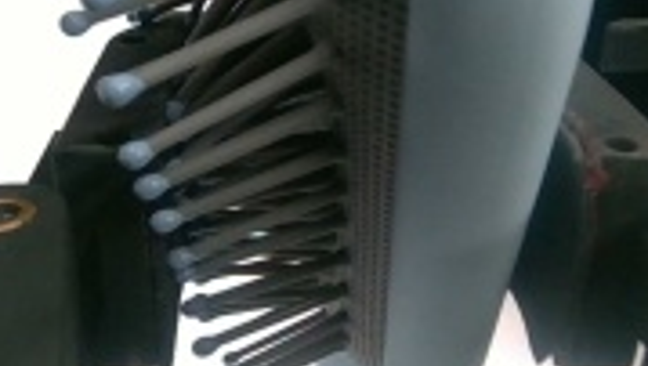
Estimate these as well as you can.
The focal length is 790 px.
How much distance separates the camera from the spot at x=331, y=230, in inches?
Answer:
3.5
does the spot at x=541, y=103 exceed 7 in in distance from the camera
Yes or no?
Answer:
no
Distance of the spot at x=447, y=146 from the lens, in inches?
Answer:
2.9
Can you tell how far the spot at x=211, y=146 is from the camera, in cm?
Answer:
8.4
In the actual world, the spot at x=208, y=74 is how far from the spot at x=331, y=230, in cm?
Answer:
2.2
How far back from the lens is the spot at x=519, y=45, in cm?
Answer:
6.7
